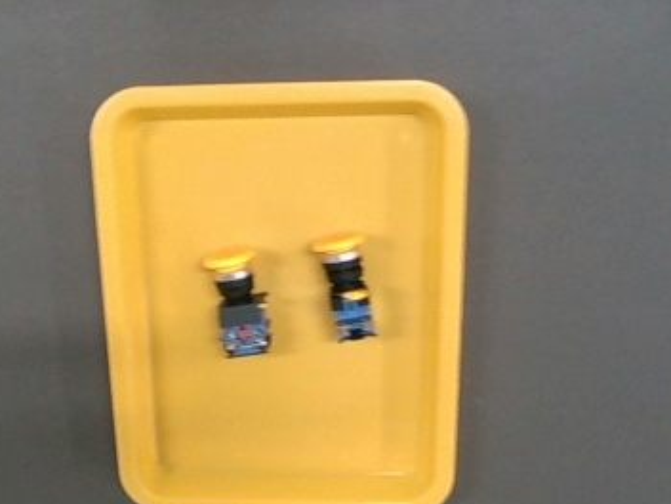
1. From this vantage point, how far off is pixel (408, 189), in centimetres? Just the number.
55.8
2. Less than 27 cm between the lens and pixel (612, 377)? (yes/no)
No
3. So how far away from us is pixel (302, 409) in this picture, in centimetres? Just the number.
59.1
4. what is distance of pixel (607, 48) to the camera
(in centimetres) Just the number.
54.3
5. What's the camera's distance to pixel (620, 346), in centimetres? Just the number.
58.2
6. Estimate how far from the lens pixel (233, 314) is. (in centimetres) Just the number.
54.2
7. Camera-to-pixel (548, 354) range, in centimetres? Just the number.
58.3
